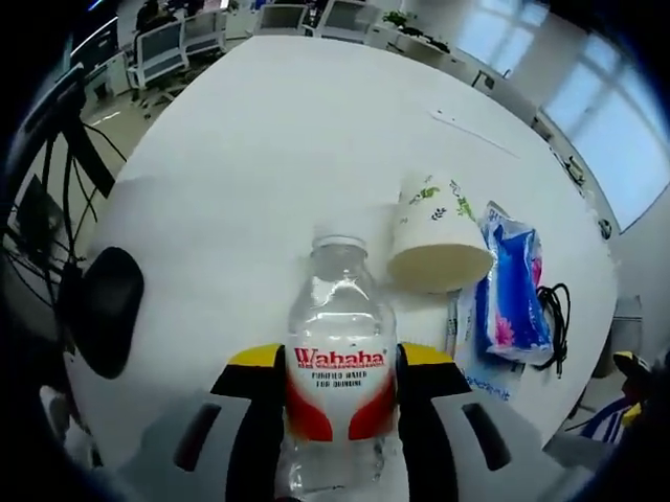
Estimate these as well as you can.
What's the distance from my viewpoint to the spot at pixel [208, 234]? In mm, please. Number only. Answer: 144
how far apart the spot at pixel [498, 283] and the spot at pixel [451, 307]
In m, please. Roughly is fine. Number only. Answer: 0.05
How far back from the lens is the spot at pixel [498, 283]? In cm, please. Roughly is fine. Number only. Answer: 16
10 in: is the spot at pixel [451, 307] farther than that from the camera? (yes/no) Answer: No.
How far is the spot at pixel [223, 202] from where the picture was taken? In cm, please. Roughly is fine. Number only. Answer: 16
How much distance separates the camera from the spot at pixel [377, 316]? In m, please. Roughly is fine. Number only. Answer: 0.09
